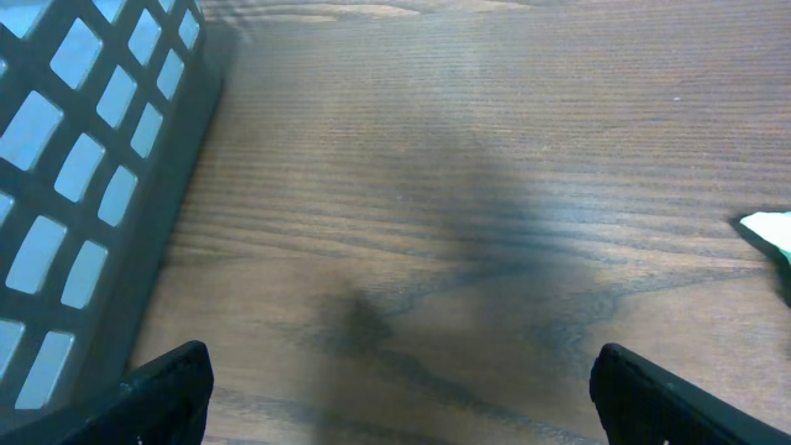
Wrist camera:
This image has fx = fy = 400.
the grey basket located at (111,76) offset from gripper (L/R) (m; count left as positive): 0.12
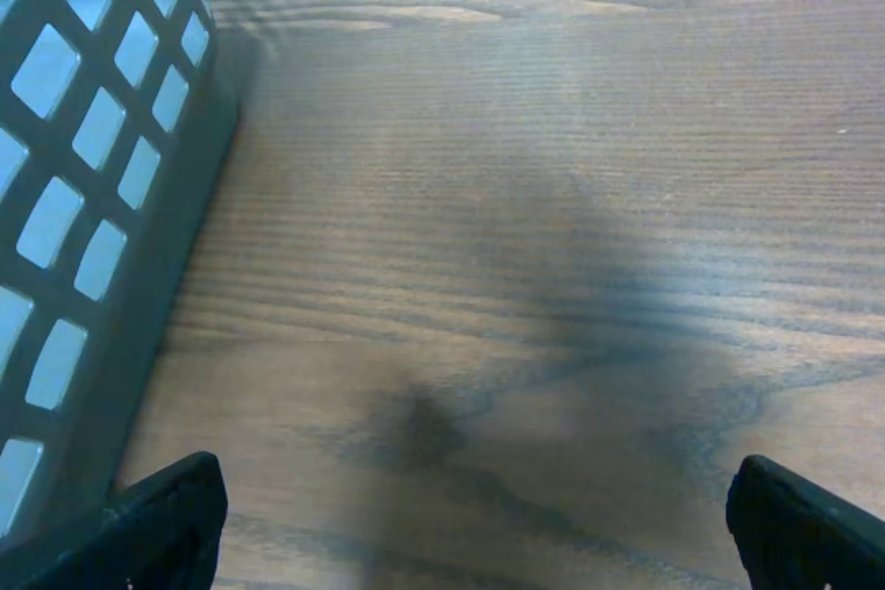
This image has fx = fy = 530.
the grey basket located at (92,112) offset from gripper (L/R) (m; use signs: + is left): 0.12
